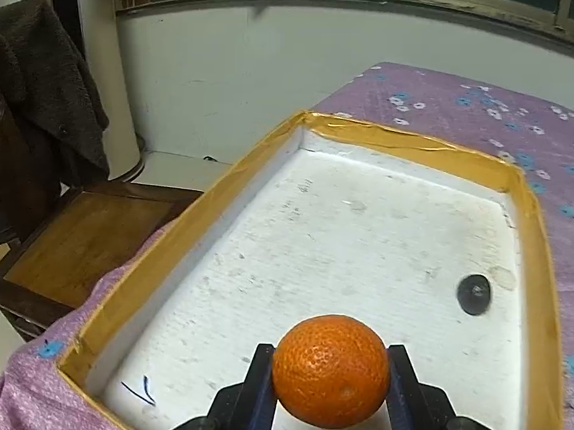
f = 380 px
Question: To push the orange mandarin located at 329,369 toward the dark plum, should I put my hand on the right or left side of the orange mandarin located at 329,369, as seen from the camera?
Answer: left

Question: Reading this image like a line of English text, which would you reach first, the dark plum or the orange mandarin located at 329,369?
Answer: the orange mandarin

